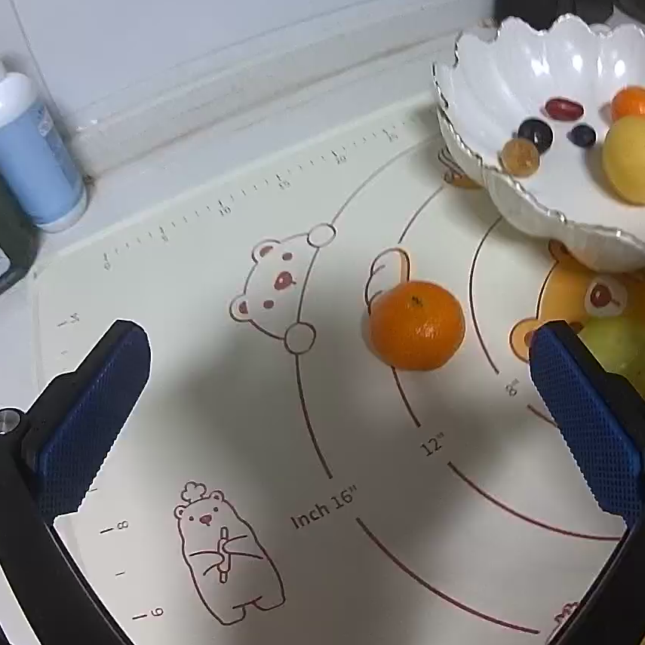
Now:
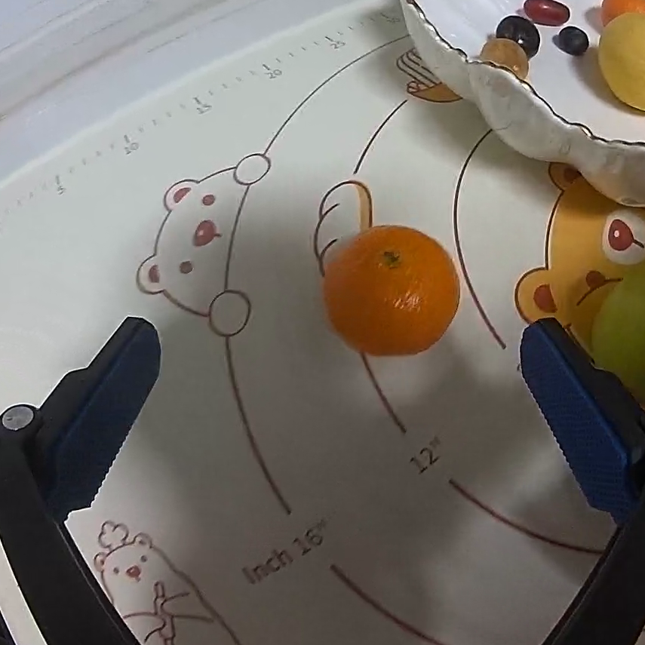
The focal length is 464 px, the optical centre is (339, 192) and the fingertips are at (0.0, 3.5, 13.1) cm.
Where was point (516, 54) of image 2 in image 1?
[529, 152]
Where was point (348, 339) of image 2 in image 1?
[383, 358]
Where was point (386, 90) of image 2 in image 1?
[428, 178]
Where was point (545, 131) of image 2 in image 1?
[533, 218]
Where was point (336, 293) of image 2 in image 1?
[376, 325]
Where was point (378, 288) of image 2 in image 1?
[405, 321]
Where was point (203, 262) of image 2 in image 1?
[281, 301]
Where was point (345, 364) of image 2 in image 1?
[381, 376]
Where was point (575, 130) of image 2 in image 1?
[554, 217]
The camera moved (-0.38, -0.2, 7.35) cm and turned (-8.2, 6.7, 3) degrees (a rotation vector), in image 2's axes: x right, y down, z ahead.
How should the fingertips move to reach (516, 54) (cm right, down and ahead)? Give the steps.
Same point in image 1: (529, 152)
Lens distortion: noticeable, but triangulation still works here
With the camera's turn undone = (529, 152) rotated by (8.2, -6.7, -3) degrees = (468, 78)
Parallax in x = 468 - 516 = -48 px
Pixels from centre = 468 - 339 = 129 px
Depth = (focal length * move right - pixels from centre * move ahead) / parallax = (464 * (-0.38) - 129 * 7.35) / (-48) = (-176.32 - 948.15) / (-48) = -1124.47 / (-48) = 23.4 cm
Right of the camera ~ 9.7 cm
Down from the camera ~ -7.5 cm
From the fingertips = (right, down, depth) - fingertips = (9.7, -7.5, 23.4) - (0.0, 3.5, 13.1) = (9.7, -11.0, 10.3) cm
Would the fingertips close on that exact spot? no
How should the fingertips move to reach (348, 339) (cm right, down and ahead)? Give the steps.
Same point in image 1: (383, 358)
Lens distortion: too large to triangulate
Depth by eye ~ 15.2 cm
Right of the camera ~ 0.3 cm
Down from the camera ~ 5.0 cm
From the fingertips = (right, down, depth) - fingertips = (0.3, 5.0, 15.2) - (0.0, 3.5, 13.1) = (0.3, 1.5, 2.1) cm
Would the fingertips close on that exact spot? no
